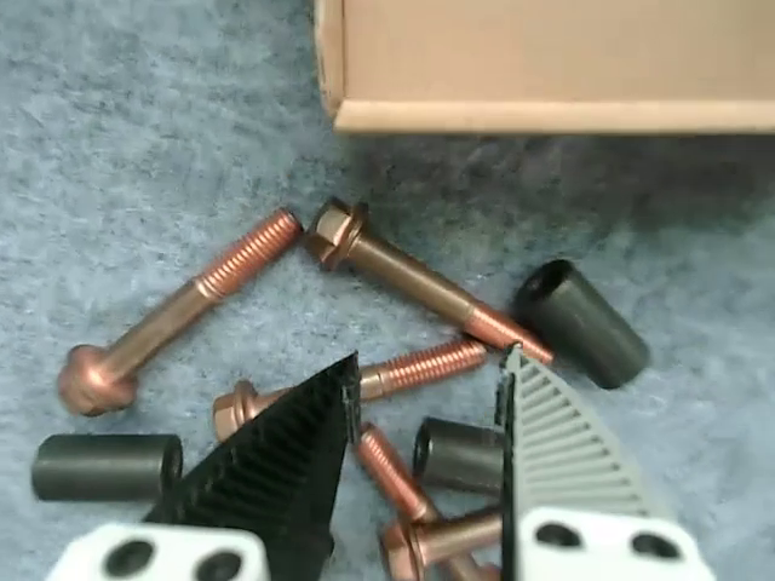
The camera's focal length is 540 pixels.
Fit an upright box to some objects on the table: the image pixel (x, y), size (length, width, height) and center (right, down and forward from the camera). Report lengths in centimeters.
1. black cylindrical sleeve: [556, 301], [3.6, 1.8, 1.5], [5.0, 0.9, 14.6] cm
2. black cylindrical sleeve: [80, 467], [3.6, 1.6, 1.5], [-7.6, 4.7, 15.1] cm
3. black cylindrical sleeve: [454, 455], [2.4, 1.6, 1.5], [2.0, 4.4, 15.4] cm

